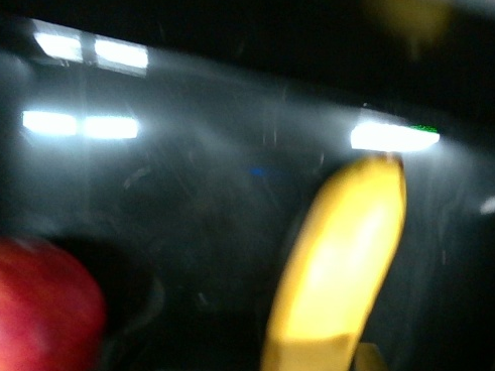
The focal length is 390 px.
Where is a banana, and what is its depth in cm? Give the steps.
Location: (341, 278)
Edge pixels: (276, 293), (367, 318)
Apparent span = √((367 - 276)² + (318 - 293)²) = 94 px
Real span ≈ 3.8 cm
Depth = focal length × real span / apparent span = 390 × 3.8 / 94 = 15.8 cm
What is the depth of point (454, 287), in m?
0.19
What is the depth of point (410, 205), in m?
0.18
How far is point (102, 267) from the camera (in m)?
0.19
